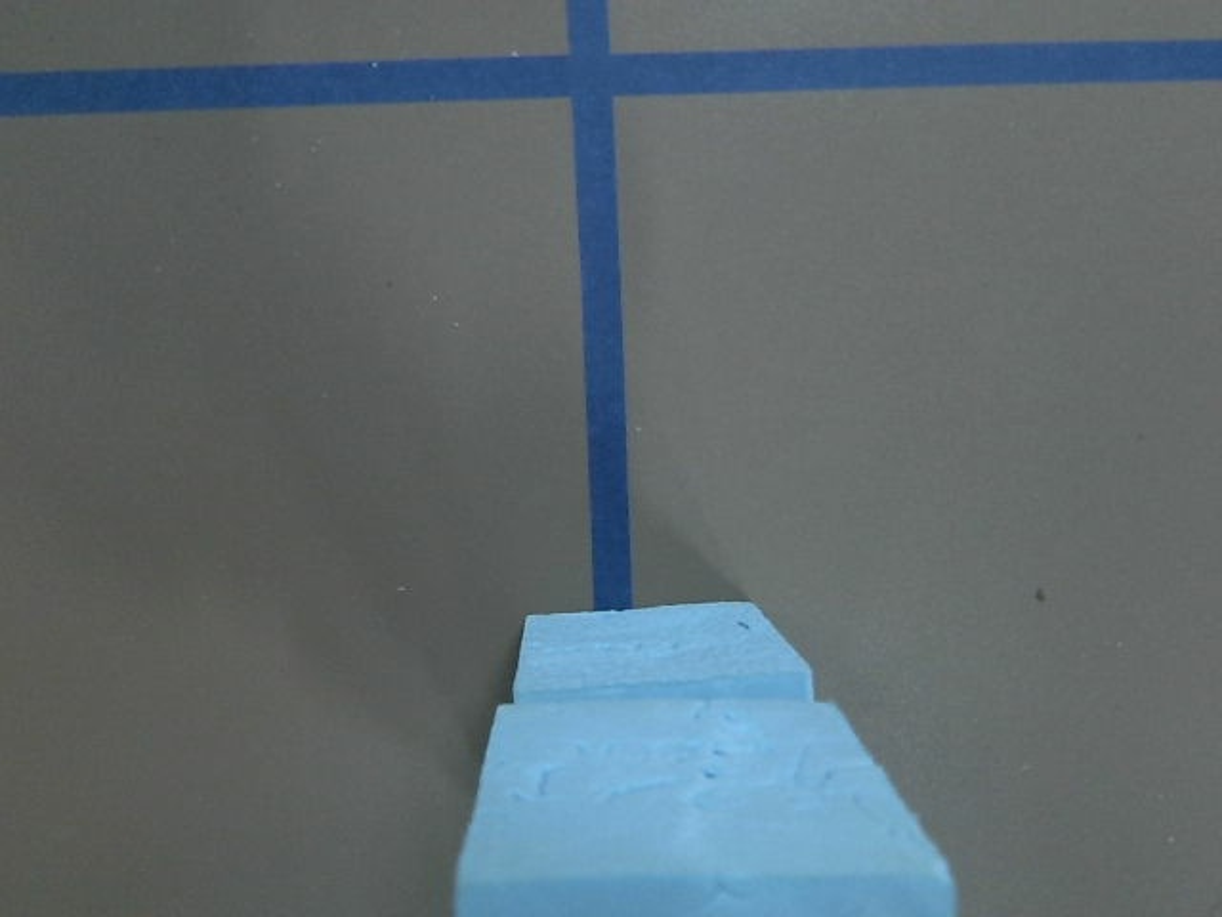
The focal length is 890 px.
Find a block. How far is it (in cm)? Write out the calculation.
Location: (718, 648)
Edges: (519, 653), (792, 650)
Span in pixels = √((792 - 519)² + (653 - 650)²) = 273 px
Real span ≈ 5.9 cm
Distance from the camera = focal length · real span / span in pixels = 890 · 5.9 / 273 = 19.2 cm
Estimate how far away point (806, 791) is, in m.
0.12
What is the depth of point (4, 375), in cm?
21.1
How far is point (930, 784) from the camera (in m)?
0.23
